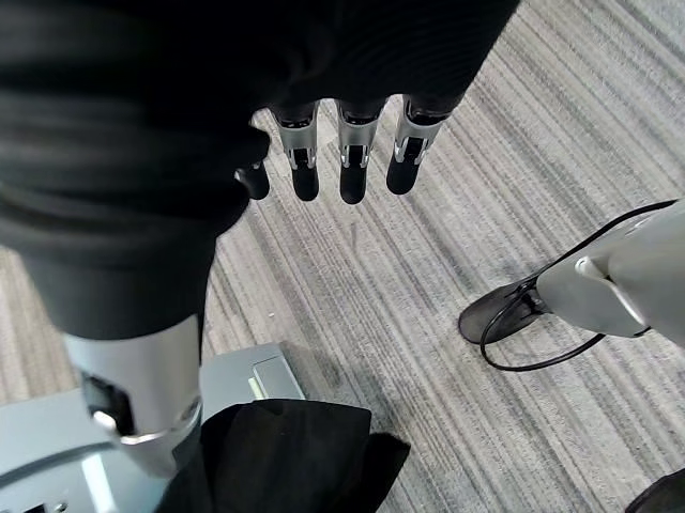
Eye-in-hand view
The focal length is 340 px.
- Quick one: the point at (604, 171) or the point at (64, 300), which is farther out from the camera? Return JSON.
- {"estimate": "point at (604, 171)"}
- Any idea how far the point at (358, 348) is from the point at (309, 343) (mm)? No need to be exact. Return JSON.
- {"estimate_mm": 86}
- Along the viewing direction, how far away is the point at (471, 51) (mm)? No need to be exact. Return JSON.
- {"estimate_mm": 80}
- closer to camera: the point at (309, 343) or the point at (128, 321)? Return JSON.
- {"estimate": "point at (128, 321)"}
